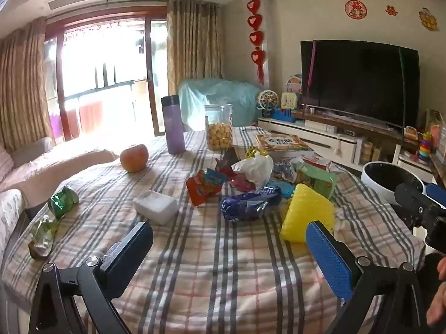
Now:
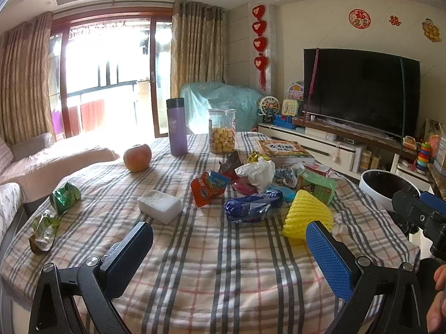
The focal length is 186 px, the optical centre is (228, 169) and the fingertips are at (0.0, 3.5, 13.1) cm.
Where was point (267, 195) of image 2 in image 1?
[264, 192]
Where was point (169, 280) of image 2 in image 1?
[165, 283]
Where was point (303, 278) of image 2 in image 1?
[303, 279]
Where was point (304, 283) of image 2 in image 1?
[304, 284]
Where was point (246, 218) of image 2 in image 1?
[243, 217]
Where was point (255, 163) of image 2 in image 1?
[252, 158]
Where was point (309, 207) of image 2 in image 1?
[309, 204]
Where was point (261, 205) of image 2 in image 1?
[258, 203]
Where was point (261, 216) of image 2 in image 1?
[258, 214]
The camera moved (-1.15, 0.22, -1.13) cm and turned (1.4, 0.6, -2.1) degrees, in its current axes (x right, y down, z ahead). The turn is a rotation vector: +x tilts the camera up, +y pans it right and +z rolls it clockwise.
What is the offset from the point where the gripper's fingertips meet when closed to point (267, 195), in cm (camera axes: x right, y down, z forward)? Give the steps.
In image 1: (264, 192)
Lens distortion: small
With the camera's turn undone = (264, 192) rotated by (-1.4, -0.6, 2.1) degrees = (261, 198)
Shift in x = 261 − 267 = -6 px, too small to triangulate
Depth ≈ 31.2 cm
Right of the camera ≈ 6.7 cm
Down from the camera ≈ 4.4 cm
Offset = (right, down, depth) − fingertips = (6.7, 4.4, 31.2) − (0.0, 3.5, 13.1) = (6.7, 0.9, 18.1) cm
Between the fingers? no
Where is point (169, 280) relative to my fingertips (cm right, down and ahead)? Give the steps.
In image 1: (165, 283)
Lens distortion: too large to triangulate
Depth ≈ 20.5 cm
Right of the camera ≈ -7.8 cm
Down from the camera ≈ 14.7 cm
Offset = (right, down, depth) − fingertips = (-7.8, 14.7, 20.5) − (0.0, 3.5, 13.1) = (-7.8, 11.2, 7.4) cm
Between the fingers? no
